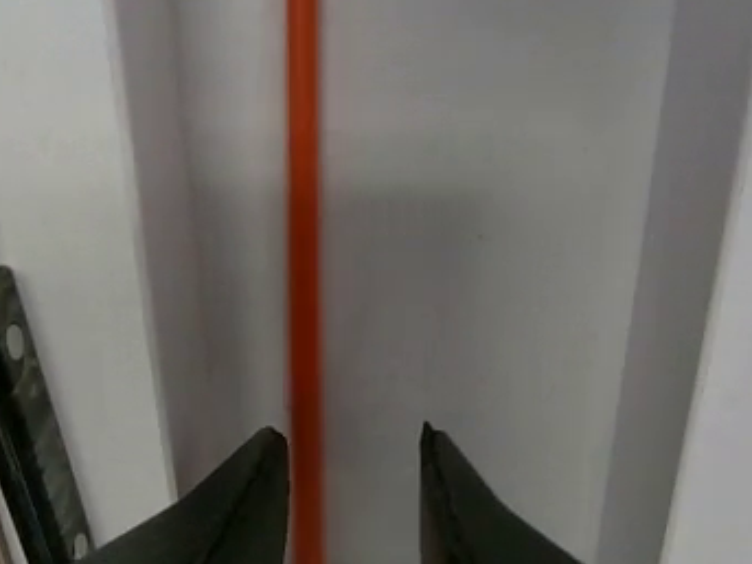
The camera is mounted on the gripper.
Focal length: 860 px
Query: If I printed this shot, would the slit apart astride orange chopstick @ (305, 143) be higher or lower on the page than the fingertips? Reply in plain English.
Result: The slit apart astride orange chopstick @ (305, 143) is higher in the shot.
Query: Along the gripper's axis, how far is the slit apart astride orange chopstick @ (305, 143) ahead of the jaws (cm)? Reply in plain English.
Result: The approach-axis offset between the TCP and the slit apart astride orange chopstick @ (305, 143) is 3.3 centimetres.
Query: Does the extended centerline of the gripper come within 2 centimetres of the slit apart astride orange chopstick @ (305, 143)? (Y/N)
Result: N
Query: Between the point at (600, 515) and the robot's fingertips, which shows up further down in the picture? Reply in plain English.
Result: The point at (600, 515) is further down in the picture.
